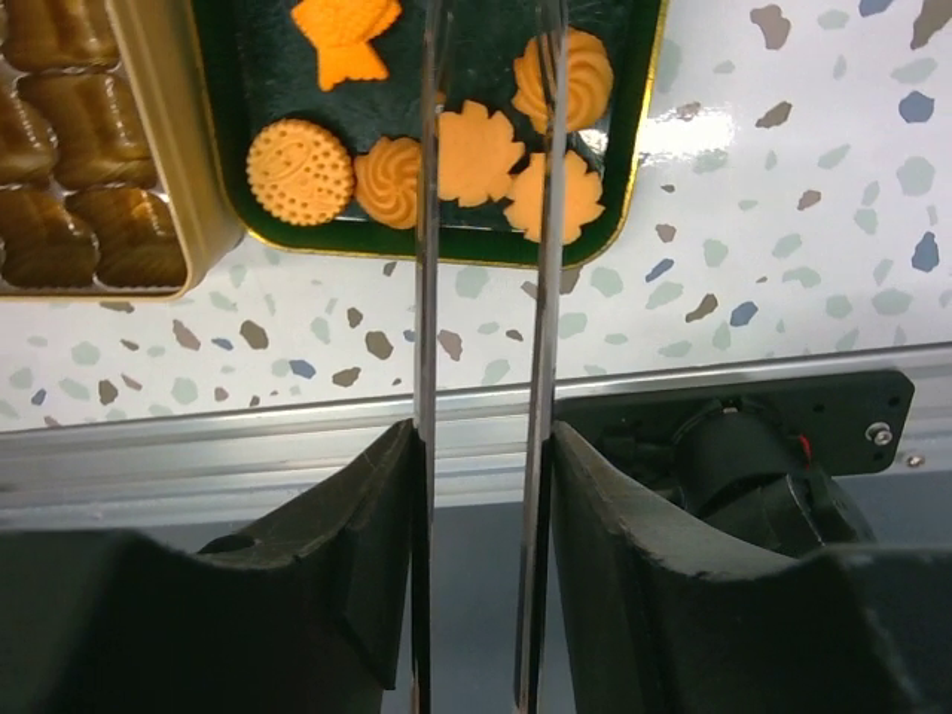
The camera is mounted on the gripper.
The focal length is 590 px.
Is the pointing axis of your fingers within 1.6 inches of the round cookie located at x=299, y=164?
no
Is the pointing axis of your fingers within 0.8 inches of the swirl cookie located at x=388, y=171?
no
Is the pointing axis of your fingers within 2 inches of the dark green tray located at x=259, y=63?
no
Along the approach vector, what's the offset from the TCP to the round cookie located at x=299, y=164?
approx. 15.3 centimetres
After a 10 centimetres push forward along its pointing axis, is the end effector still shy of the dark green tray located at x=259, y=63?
yes
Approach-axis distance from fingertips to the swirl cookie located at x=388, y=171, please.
approx. 15.0 centimetres
